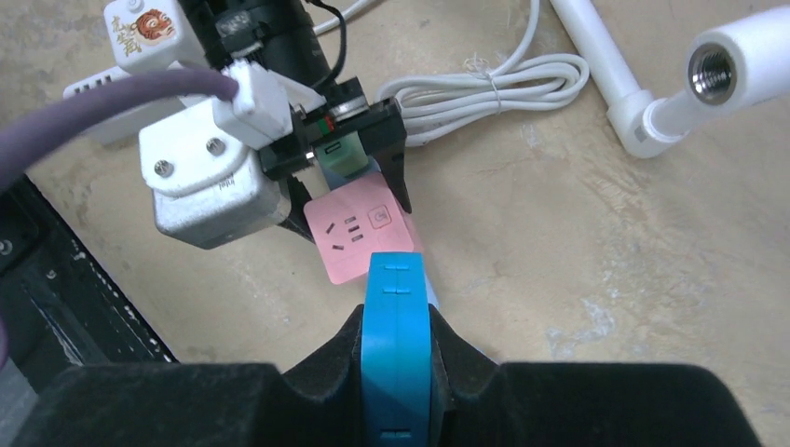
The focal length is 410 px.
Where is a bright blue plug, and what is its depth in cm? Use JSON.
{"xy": [399, 355], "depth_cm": 9.1}
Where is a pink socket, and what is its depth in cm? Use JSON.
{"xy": [361, 237], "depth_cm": 26.0}
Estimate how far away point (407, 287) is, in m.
0.11
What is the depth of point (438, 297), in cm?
33.6
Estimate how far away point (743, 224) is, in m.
0.32
